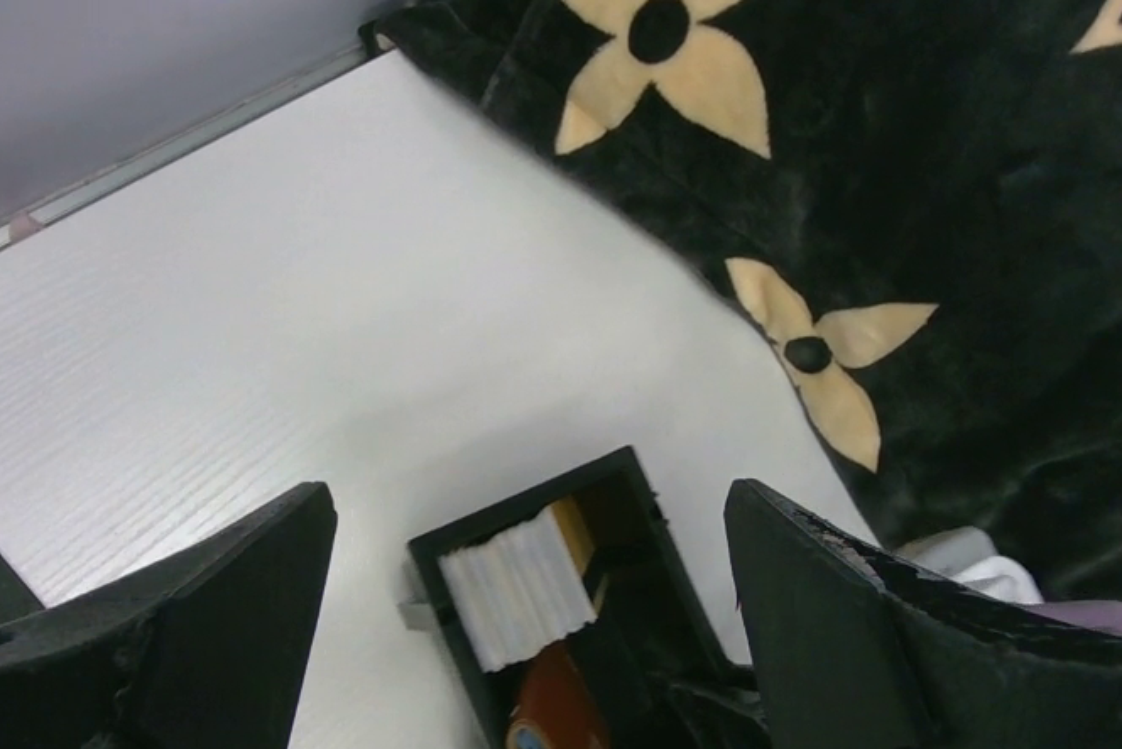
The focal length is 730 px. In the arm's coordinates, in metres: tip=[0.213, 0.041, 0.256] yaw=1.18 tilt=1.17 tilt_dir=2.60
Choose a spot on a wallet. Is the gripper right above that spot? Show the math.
Wallet: at (560, 744)
Going straight down, the gripper lands at: (378, 563)
Offset right in the picture ≈ 0.068 m
Offset up in the picture ≈ -0.078 m
Picture right, in the arm's axes = (cos(yaw), sin(yaw)) = (cos(1.18), sin(1.18)) = (0.381, 0.925)
Picture up, in the arm's axes = (-sin(yaw), cos(yaw)) = (-0.925, 0.381)
Move = offset right × picture right + offset up × picture up = 0.068 × (0.381, 0.925) + (-0.078) × (-0.925, 0.381) = (0.098, 0.033) m
New position = tip + move = (0.213, 0.041) + (0.098, 0.033) = (0.311, 0.074) m
Distance to move = √(0.098² + 0.033²) = 0.103 m
Lined up (within 0.02 m)? 0.103 ≥ 0.02, so no
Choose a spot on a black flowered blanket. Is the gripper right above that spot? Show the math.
Black flowered blanket: at (936, 173)
Going straight down, the gripper lands at: (378, 563)
Offset right in the picture ≈ 0.246 m
Offset up in the picture ≈ 0.182 m
Picture right, in the arm's axes = (cos(yaw), sin(yaw)) = (cos(1.18), sin(1.18)) = (0.381, 0.925)
Picture up, in the arm's axes = (-sin(yaw), cos(yaw)) = (-0.925, 0.381)
Move = offset right × picture right + offset up × picture up = 0.246 × (0.381, 0.925) + 0.182 × (-0.925, 0.381) = (-0.075, 0.297) m
New position = tip + move = (0.213, 0.041) + (-0.075, 0.297) = (0.138, 0.338) m
Distance to move = √((-0.075)² + 0.297²) = 0.306 m
Lined up (within 0.02 m)? 0.306 ≥ 0.02, so no
